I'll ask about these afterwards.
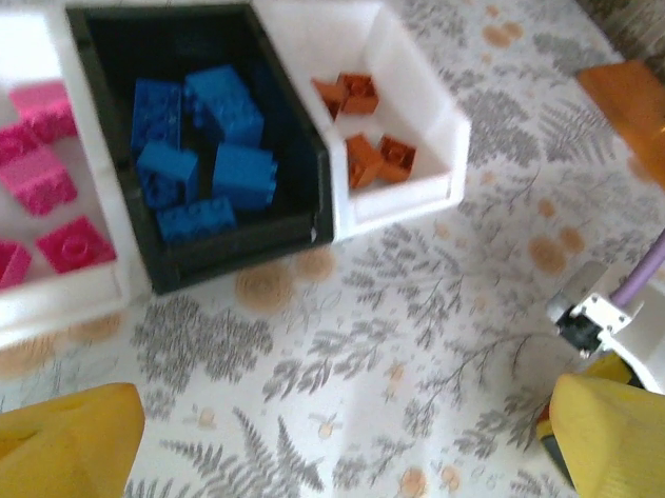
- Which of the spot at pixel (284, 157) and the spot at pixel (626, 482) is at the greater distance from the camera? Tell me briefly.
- the spot at pixel (284, 157)
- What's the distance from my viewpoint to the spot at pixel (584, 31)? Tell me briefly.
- About 58.5 centimetres.
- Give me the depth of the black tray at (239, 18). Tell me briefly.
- Estimated at 29.4 centimetres.
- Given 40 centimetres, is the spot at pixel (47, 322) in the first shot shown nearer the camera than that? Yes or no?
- Yes
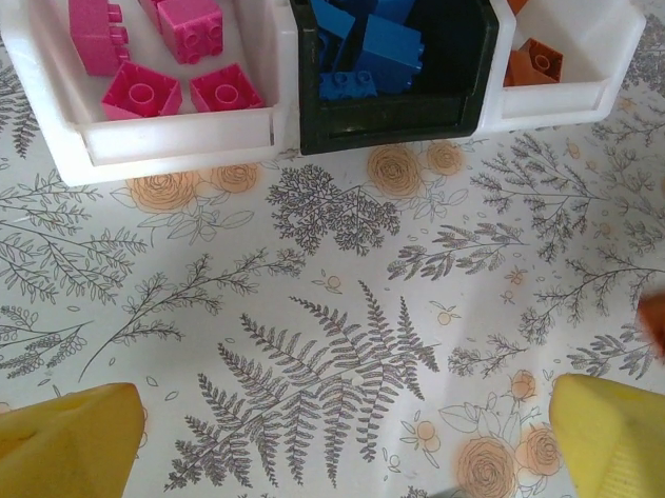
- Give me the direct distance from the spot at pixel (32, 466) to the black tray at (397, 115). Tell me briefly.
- Roughly 23.0 centimetres.
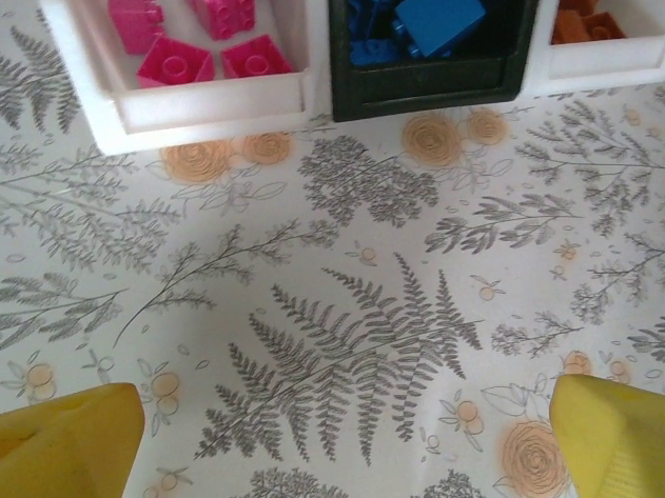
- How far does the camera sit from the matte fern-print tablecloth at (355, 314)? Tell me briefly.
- Somewhere near 22.4 centimetres.
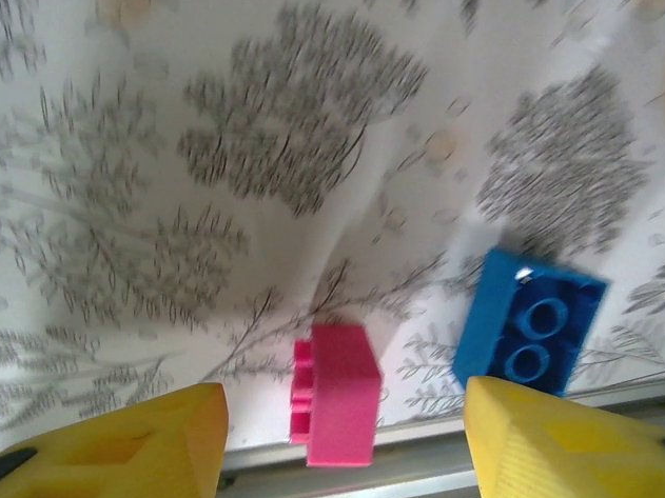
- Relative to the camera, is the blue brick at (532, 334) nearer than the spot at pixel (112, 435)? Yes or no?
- No
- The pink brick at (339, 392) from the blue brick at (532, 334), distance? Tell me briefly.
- Somewhere around 6.3 centimetres.
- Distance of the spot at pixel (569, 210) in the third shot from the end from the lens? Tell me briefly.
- I'd estimate 30.7 centimetres.
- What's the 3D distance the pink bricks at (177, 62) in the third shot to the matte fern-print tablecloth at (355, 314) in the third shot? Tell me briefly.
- Close to 17.2 centimetres.
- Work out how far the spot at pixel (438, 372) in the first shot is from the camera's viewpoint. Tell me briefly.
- Looks like 29.7 centimetres.
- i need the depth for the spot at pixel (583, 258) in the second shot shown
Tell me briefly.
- Somewhere near 29.6 centimetres.
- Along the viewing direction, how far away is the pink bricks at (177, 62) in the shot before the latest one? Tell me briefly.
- 23.0 centimetres, roughly.
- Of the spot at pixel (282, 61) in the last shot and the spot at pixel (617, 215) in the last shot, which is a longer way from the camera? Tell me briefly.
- The spot at pixel (617, 215) in the last shot.
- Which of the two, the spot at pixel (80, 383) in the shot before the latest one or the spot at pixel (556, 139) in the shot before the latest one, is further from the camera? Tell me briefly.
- Probably the spot at pixel (556, 139) in the shot before the latest one.
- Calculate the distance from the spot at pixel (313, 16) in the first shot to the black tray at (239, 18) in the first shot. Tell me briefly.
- I'd say 6.2 centimetres.
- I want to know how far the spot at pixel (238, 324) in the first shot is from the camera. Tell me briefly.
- Close to 27.3 centimetres.
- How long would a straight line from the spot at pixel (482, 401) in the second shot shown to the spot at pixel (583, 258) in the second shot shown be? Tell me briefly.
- That's roughly 13.7 centimetres.
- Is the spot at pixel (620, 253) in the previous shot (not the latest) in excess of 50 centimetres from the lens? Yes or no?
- No
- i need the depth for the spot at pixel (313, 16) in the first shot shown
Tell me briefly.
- I'd say 32.2 centimetres.
